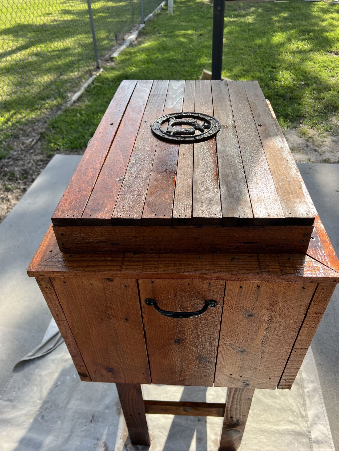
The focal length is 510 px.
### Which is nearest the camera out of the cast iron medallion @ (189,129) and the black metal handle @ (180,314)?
black metal handle

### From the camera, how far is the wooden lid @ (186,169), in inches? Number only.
40.0

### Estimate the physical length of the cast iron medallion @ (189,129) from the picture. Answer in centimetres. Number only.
15.5

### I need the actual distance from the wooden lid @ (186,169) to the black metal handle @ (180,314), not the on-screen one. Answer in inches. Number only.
11.5

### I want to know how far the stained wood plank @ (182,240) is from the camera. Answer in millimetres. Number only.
918

